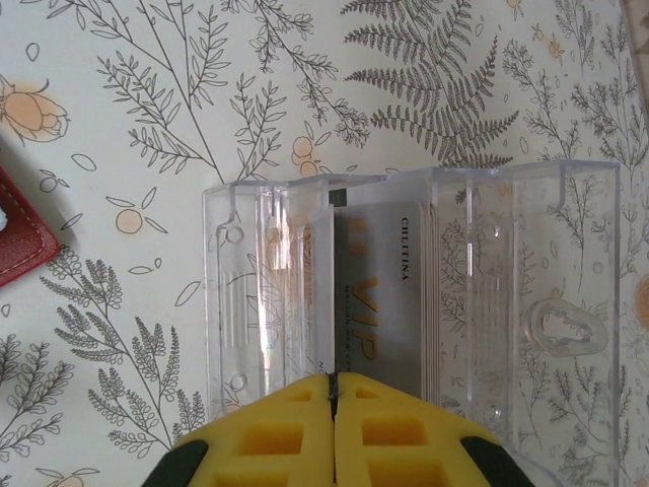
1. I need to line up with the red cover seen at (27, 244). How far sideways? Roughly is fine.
Left: 10 cm.
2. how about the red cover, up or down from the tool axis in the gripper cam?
Up.
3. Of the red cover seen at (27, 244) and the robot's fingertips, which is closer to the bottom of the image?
The robot's fingertips.
